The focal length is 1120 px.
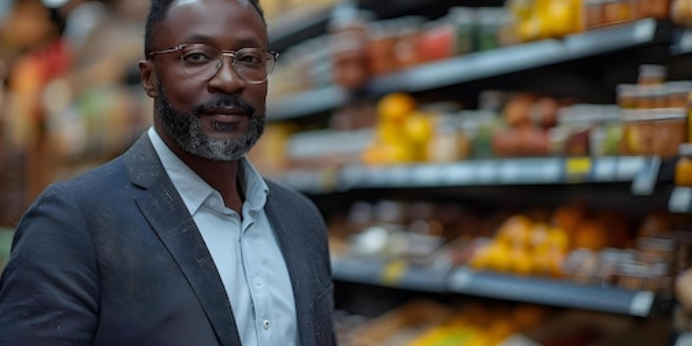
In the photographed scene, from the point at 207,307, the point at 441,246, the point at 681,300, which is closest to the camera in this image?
the point at 207,307

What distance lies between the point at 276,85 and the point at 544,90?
1.98 meters

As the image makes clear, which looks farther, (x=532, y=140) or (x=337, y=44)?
(x=337, y=44)

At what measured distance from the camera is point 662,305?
2.97 metres

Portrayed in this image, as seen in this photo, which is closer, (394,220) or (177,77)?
(177,77)

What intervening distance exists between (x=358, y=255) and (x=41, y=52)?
659 centimetres

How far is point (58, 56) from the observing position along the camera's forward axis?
988 centimetres

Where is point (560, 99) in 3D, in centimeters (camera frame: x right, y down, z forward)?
(83, -29, 435)

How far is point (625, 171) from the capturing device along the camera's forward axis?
305cm

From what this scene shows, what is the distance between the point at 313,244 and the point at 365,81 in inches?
103

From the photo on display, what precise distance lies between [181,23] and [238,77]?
0.14 metres

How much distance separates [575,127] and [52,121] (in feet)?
25.0

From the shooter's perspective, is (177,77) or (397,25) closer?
(177,77)

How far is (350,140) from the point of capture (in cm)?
498

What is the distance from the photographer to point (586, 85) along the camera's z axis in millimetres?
4122

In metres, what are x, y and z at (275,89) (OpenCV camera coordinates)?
(-0.38, -0.45, 6.04)

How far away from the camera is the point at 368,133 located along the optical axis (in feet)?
16.0

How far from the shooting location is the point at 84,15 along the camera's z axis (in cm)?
1017

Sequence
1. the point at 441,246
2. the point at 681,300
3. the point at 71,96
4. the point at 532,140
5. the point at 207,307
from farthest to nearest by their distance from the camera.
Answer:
the point at 71,96 > the point at 441,246 > the point at 532,140 > the point at 681,300 > the point at 207,307

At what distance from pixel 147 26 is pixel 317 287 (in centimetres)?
61

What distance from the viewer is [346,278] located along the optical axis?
4.91 meters

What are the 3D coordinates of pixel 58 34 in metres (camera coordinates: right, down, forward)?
(-2.93, -1.41, 11.34)

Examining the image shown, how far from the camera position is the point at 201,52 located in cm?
200
